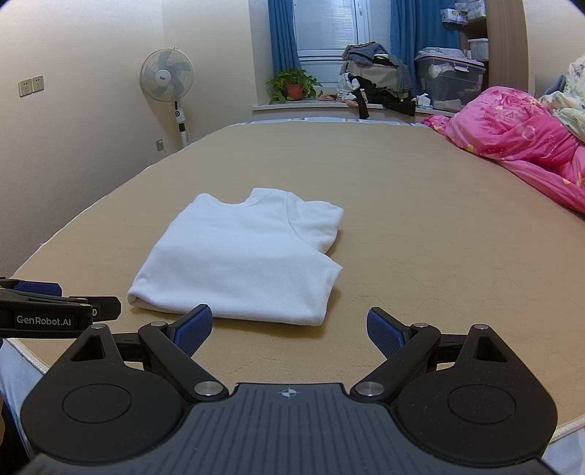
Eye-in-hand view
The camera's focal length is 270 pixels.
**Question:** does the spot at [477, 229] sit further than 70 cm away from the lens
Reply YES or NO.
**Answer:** NO.

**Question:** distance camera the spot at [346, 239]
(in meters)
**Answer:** 0.42 m.

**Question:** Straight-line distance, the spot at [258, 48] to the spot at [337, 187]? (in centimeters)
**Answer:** 196 cm.

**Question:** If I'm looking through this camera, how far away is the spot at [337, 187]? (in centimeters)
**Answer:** 59 cm.

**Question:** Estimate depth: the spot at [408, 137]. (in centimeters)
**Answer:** 104 cm.

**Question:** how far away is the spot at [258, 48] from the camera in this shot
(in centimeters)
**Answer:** 181 cm.

